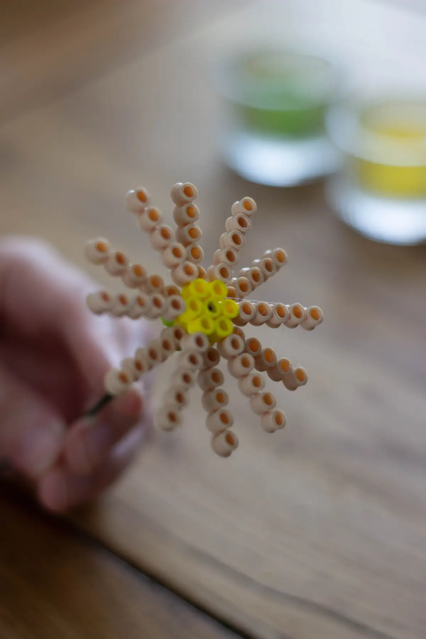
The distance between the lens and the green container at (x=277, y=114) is 49.5 cm.
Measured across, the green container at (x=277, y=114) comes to 6.3 cm.
